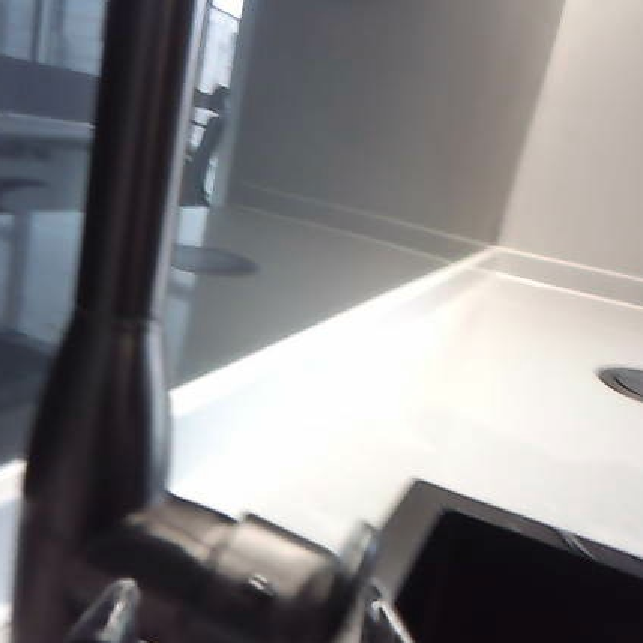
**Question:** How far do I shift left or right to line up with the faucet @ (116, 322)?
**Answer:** The sideways correction needed to align the end effector with the faucet @ (116, 322) is 4.3cm left.

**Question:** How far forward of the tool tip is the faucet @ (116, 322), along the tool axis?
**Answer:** Along where the gripper points, the separation between its tips and the faucet @ (116, 322) is 9.0cm.

